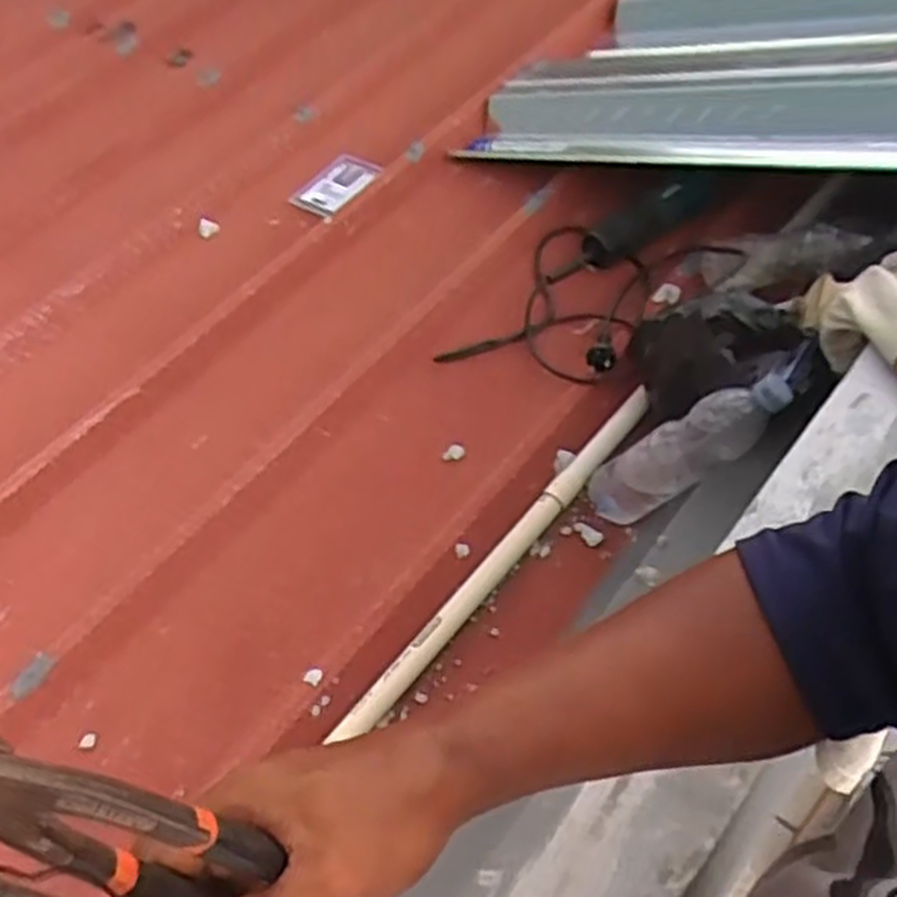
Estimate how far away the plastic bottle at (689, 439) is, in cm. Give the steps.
Opposite edges: (593, 510), (789, 386)
Physical span ≈ 23.0 cm
Apparent span = √((789 - 593)² + (510 - 386)²) = 232 px
Focal length ≈ 880 px
Depth = focal length × physical span / apparent span = 880 × 23.0 / 232 = 87.2 cm
